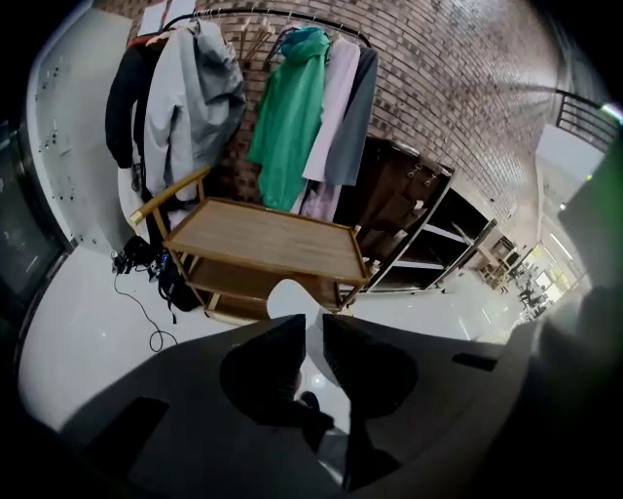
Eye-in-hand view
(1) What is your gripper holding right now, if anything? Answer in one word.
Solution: Nothing
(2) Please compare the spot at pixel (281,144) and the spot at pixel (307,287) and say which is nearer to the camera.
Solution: The spot at pixel (281,144)
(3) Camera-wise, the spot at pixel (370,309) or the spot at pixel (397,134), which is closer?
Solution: The spot at pixel (397,134)
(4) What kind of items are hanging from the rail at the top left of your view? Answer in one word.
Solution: Clothes
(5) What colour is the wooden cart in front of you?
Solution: Light brown
